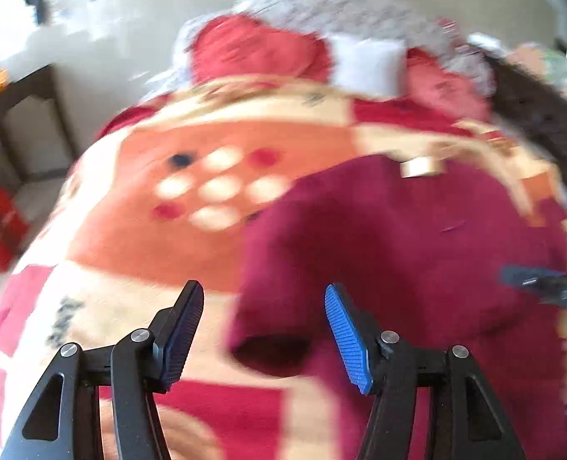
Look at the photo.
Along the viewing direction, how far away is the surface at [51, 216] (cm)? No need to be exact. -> roughly 30cm
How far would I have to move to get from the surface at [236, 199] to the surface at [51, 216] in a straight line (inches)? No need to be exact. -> roughly 14in
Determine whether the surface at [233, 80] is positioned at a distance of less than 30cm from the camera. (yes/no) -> no
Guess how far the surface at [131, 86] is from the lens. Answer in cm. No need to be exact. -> roughly 104cm
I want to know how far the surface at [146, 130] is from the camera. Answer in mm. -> roughly 336mm
